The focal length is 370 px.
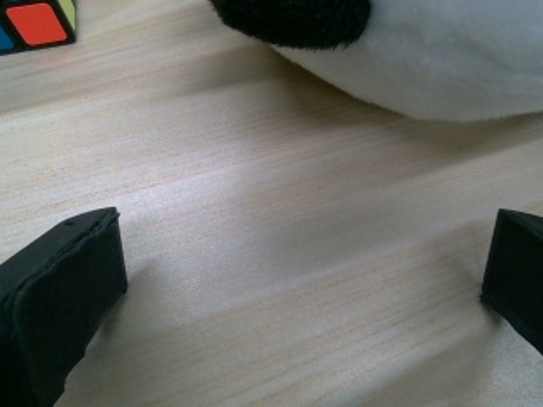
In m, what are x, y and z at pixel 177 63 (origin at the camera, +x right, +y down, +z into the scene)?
(-0.034, -0.051, 0.133)

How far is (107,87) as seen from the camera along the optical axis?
128 millimetres

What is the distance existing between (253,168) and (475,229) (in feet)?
0.219

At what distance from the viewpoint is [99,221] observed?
0.078 m

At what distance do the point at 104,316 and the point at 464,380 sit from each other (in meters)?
0.083

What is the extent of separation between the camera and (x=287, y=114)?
0.402 ft

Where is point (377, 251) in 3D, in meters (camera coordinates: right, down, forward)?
(0.029, 0.013, 0.101)

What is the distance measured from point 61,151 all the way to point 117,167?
2.0 cm

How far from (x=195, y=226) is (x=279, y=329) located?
1.44 inches

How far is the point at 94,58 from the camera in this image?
134 millimetres

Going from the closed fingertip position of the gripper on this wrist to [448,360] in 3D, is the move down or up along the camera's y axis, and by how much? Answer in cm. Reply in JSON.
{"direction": "down", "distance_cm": 3.1}

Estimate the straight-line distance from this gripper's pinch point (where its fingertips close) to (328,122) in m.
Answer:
0.036

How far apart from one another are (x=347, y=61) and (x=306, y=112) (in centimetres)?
4.0

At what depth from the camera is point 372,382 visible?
87 mm

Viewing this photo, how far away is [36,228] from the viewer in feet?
0.342

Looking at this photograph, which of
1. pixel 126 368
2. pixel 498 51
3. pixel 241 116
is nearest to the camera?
pixel 498 51

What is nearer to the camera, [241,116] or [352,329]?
[352,329]

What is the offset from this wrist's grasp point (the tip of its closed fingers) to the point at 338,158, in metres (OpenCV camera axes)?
(0.011, -0.022, 0.001)

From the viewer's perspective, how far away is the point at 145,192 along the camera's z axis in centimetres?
10.9

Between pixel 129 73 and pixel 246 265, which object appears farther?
pixel 129 73

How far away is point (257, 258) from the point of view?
10.0 cm

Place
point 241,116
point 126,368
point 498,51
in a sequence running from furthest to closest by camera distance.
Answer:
1. point 241,116
2. point 126,368
3. point 498,51

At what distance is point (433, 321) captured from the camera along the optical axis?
0.305 ft

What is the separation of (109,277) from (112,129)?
6.0cm

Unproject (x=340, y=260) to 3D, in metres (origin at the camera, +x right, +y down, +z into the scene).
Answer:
(0.019, 0.015, 0.100)

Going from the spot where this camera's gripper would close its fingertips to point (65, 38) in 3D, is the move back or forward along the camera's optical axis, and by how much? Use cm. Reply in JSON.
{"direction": "forward", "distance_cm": 2.1}

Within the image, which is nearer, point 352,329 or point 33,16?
point 352,329
